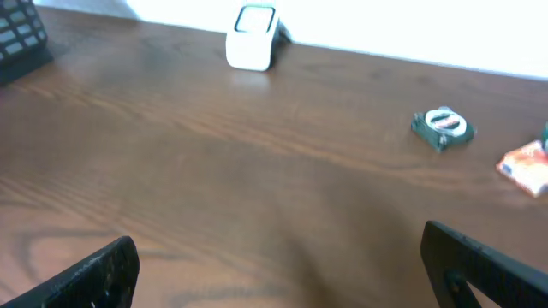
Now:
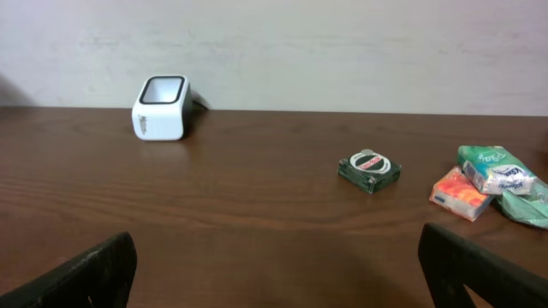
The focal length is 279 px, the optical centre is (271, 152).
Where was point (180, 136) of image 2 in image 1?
[266, 68]
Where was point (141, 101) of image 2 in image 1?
[235, 28]
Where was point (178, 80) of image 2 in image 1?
[269, 11]
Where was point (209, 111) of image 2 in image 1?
[292, 44]
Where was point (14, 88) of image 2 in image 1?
[122, 1]
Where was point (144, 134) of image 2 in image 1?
[235, 62]
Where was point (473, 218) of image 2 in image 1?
[536, 193]
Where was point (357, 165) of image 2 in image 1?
[432, 122]
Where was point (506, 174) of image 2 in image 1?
out of view
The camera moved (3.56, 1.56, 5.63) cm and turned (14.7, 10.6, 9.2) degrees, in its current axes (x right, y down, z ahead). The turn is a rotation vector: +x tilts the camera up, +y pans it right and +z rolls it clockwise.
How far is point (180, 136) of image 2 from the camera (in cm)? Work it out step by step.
Same point in image 1: (266, 68)
Lens distortion: small
Without the rotation = (266, 68) rotated by (-14.7, -10.6, -9.2) degrees = (207, 147)
Shift in x = 207 - 180 = 27 px
Pixels from centre = 207 - 271 = -64 px
Depth = (focal length · move right - pixels from centre · move ahead) / shift = (279 · 3.56 - (-64) · 5.63) / 27 = (993.24 - (-360.32)) / 27 = 1353.56 / 27 = 50.1 cm
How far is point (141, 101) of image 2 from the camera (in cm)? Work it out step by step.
Same point in image 1: (235, 28)
Lens distortion: small
Without the rotation = (235, 28) rotated by (-14.7, -10.6, -9.2) degrees = (172, 114)
Shift in x = 172 - 141 = 31 px
Pixels from centre = 172 - 271 = -99 px
Depth = (focal length · move right - pixels from centre · move ahead) / shift = (279 · 3.56 - (-99) · 5.63) / 31 = (993.24 - (-557.37)) / 31 = 1550.61 / 31 = 50.0 cm
